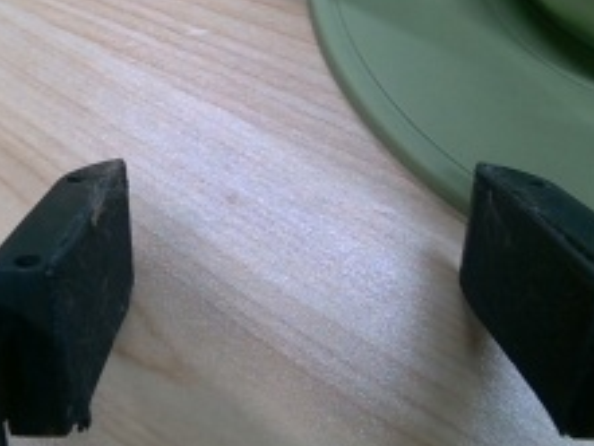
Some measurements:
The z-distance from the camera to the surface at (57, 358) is 6.4 centimeters.
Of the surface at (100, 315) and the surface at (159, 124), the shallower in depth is the surface at (100, 315).
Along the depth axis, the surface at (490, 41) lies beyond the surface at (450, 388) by 2.8 centimeters.
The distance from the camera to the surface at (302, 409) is 9.7 centimeters.
